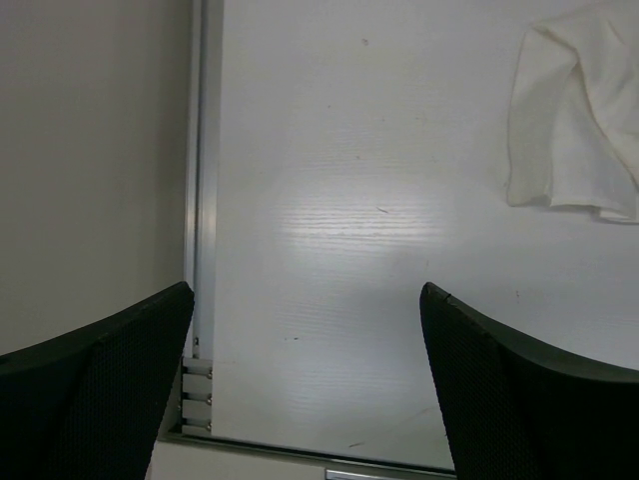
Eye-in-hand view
Which is farther from the spot the photo was taken from, the spot at column 112, row 414 or the spot at column 195, row 346?
Answer: the spot at column 195, row 346
What is the depth value of the spot at column 262, row 15, in inches?
Answer: 16.3 inches
what is distance of the spot at column 365, row 52 to the camera
In inches, please.
Answer: 15.3 inches
Which is nearest the camera out of the spot at column 503, row 460 and the spot at column 109, row 156?
Answer: the spot at column 503, row 460
distance camera the spot at column 262, row 416
In inches, please.
Answer: 16.0 inches
In three-dimensional space, how far apart are the spot at column 112, row 414 and the spot at column 503, row 460, in inches?
Answer: 3.4 inches
